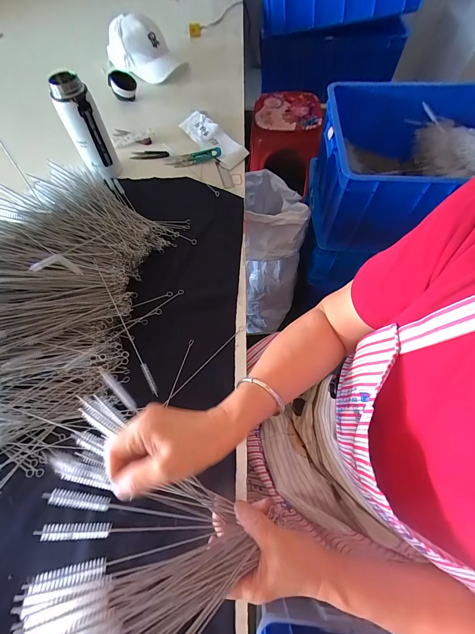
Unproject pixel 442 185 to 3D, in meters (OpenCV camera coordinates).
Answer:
(0.457, -0.293, 0.644)

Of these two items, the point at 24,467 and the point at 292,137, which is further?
the point at 292,137

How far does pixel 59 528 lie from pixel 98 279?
1.081ft

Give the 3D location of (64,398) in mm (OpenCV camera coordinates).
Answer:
(-263, 123, 440)

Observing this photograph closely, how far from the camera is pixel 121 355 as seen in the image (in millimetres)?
451

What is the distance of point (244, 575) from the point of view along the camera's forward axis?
27.9cm

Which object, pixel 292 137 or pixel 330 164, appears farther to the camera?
pixel 292 137

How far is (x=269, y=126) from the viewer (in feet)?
3.992

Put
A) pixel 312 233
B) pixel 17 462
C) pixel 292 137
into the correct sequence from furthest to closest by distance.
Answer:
1. pixel 292 137
2. pixel 312 233
3. pixel 17 462

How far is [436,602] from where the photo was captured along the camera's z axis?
26.6 cm

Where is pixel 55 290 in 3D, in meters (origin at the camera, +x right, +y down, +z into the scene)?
(-0.280, -0.041, 0.444)

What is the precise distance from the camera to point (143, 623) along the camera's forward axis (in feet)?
0.779

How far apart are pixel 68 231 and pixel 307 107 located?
1181 millimetres

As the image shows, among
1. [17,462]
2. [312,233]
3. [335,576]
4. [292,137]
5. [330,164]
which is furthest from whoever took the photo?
[292,137]

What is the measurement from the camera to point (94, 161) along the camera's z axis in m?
0.663

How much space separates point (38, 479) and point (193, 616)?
28.7cm

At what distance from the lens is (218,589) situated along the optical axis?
0.879 ft

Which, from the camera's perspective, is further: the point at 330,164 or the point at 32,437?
the point at 330,164

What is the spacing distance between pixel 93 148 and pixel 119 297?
39.5 centimetres

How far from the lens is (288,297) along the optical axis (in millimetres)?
1094

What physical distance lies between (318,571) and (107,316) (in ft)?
1.392

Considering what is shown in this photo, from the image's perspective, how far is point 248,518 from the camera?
0.303 metres

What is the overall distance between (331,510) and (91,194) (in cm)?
69.8
